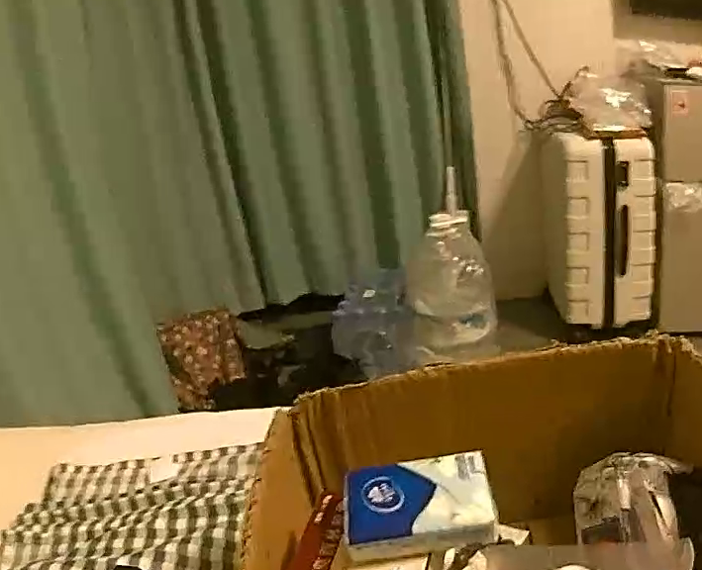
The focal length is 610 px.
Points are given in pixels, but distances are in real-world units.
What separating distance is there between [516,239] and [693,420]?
69.03 inches

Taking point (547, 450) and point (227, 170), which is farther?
point (227, 170)

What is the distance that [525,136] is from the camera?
190.3 centimetres

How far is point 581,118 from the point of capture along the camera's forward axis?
1598 millimetres

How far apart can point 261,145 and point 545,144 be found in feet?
2.89

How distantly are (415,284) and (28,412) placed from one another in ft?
3.53

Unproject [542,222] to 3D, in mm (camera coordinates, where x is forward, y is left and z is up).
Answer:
(1981, -634, 225)

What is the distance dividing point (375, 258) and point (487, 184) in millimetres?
454

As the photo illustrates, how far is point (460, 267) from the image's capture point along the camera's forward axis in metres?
1.61

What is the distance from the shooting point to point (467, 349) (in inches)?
66.73

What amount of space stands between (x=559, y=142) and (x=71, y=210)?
4.081 feet

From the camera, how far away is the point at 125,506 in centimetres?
49.6

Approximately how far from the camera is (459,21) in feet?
5.77

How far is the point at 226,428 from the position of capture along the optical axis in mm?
578

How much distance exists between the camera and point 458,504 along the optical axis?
26.6cm

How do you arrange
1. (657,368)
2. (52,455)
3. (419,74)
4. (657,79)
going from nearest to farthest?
(657,368) < (52,455) < (657,79) < (419,74)

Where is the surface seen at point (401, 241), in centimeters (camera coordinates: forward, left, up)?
(202.0, -16.5, 14.4)

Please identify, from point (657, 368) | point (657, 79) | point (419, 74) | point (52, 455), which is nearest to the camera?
point (657, 368)

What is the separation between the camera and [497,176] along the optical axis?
1963 mm

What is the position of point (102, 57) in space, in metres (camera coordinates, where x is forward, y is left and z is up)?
(1.448, 0.659, 0.622)

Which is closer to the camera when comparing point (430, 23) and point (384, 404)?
point (384, 404)

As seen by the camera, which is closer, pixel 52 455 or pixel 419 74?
pixel 52 455

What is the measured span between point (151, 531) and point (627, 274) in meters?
1.54
